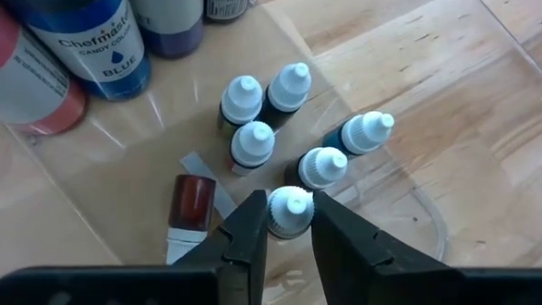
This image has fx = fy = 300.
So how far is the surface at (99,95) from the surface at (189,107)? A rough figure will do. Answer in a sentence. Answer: It comes to 4 centimeters.
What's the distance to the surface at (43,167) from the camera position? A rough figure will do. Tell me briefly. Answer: Depth: 14 centimeters.
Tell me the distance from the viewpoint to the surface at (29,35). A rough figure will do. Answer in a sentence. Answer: The depth is 10 centimeters.
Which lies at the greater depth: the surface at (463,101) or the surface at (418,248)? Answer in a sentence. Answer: The surface at (463,101) sits farther back.
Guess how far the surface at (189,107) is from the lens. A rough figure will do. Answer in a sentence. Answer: It's about 16 centimeters away.
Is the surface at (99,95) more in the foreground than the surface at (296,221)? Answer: no
